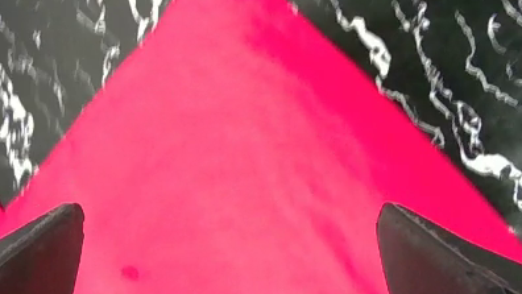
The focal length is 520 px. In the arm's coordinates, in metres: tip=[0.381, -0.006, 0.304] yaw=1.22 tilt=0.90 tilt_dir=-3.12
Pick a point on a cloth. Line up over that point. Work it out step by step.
Cloth: at (233, 164)
Spot straight below the gripper: (387, 155)
Gap right in the image ≈ -0.136 m
Gap up in the image ≈ -0.010 m
Image right, in the arm's axes = (cos(yaw), sin(yaw)) = (cos(1.22), sin(1.22)) = (0.344, 0.939)
Image up, in the arm's axes = (-sin(yaw), cos(yaw)) = (-0.939, 0.344)
Move = gap right × image right + gap up × image up = -0.136 × (0.344, 0.939) + (-0.010) × (-0.939, 0.344) = (-0.037, -0.131) m
Target = tip + move = (0.381, -0.006) + (-0.037, -0.131) = (0.344, -0.137) m
Distance to move = √((-0.037)² + (-0.131)²) = 0.136 m
Lined up before moving (within 0.02 m)? 0.136 ≥ 0.02, so no
